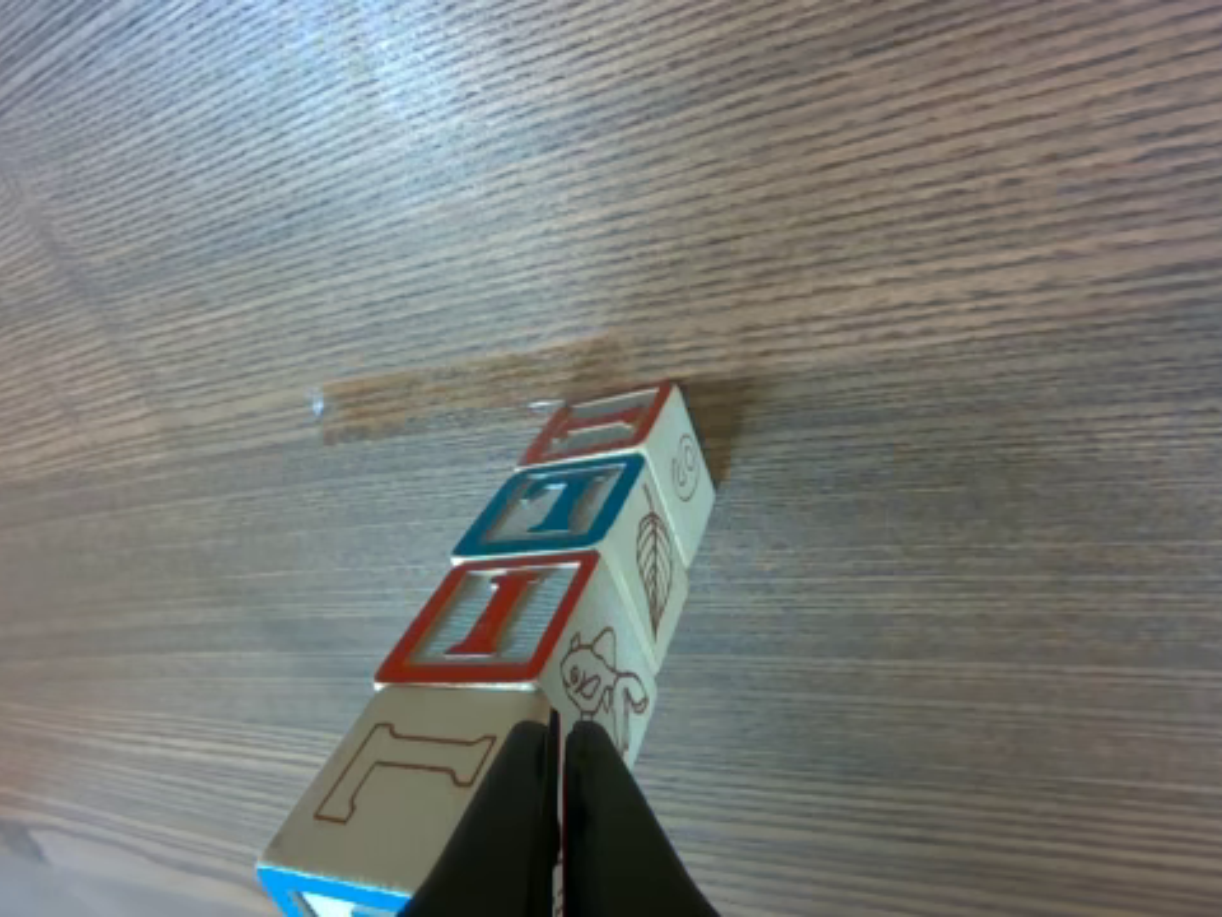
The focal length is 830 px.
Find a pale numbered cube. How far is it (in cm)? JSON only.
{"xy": [525, 625], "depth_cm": 12.3}
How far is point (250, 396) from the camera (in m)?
0.23
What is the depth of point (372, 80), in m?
0.17
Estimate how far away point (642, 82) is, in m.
0.15
